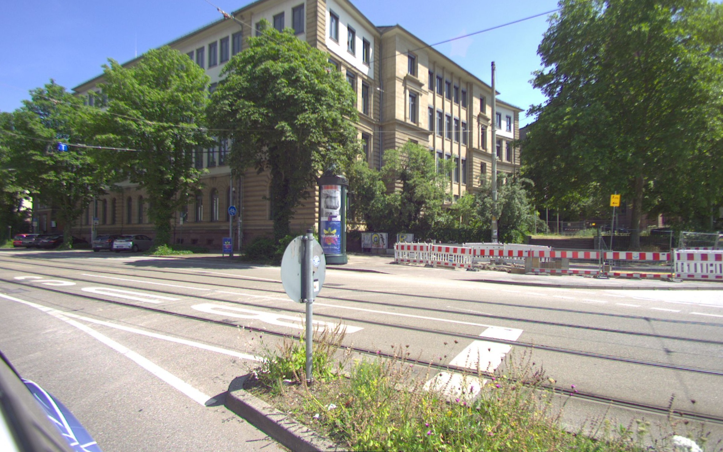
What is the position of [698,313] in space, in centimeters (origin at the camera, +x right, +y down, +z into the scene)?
(675, 170, 740)

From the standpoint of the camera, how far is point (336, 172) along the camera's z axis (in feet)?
61.4

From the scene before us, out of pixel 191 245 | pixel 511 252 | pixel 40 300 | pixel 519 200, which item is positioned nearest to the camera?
pixel 40 300

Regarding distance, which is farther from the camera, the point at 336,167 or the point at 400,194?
the point at 400,194

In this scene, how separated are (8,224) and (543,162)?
189ft

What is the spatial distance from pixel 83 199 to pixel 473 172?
42598 mm

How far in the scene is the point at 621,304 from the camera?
329 inches

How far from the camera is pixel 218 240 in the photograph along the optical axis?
106ft

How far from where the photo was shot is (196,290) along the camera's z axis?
10.1m

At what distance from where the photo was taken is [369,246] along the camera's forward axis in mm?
27170

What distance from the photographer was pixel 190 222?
34.9m

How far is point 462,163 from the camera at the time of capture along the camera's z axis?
4436 cm

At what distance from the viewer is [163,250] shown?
26776 mm

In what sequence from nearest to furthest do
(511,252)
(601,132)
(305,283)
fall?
(305,283)
(511,252)
(601,132)

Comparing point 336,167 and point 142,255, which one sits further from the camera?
point 142,255

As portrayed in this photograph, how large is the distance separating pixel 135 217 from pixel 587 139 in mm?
42204

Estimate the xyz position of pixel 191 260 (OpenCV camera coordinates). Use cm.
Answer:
(-1030, 217, 2356)

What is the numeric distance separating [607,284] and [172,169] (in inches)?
1193

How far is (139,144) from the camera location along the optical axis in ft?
86.6

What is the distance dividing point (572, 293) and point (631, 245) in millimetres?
22803

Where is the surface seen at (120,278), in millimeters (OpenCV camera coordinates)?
(-8188, 1833, 13077)

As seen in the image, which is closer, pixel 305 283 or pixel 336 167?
pixel 305 283

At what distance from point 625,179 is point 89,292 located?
2925 centimetres
